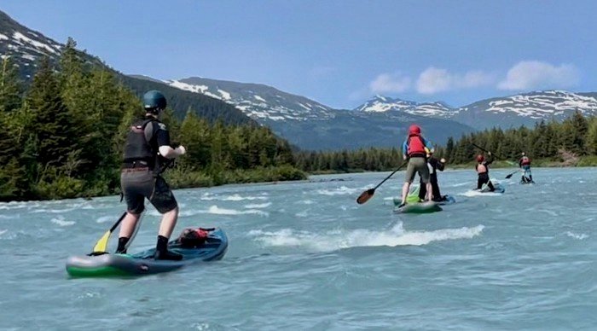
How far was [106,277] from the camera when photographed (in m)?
8.12

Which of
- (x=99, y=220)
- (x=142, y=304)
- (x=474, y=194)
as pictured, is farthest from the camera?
(x=474, y=194)

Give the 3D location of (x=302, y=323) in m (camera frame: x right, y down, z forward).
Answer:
(0.03, 1.40, 5.55)

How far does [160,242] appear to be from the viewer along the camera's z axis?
8672 millimetres

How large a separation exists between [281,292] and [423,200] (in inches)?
493

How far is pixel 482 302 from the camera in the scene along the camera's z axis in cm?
609

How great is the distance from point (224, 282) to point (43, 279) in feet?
8.68

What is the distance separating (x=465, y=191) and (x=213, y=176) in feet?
149

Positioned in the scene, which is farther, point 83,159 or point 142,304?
point 83,159

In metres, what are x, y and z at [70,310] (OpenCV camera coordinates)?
(-2.33, 1.48, 6.38)

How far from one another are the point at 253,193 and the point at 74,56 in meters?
44.8

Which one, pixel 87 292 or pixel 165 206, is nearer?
pixel 87 292

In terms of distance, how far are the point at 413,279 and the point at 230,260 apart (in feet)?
10.8

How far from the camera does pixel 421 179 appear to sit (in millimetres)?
18094

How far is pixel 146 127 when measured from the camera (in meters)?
8.50

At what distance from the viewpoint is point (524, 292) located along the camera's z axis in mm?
6469

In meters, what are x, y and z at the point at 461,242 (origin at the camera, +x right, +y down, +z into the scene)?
(2.72, 1.29, 10.44)

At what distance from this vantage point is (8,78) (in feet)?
189

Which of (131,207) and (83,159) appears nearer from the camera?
(131,207)

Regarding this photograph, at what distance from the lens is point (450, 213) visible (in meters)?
16.4

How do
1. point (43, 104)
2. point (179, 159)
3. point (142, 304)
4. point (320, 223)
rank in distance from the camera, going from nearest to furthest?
point (142, 304), point (320, 223), point (43, 104), point (179, 159)

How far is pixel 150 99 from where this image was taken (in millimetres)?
8648

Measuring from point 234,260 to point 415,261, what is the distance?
2.80 metres
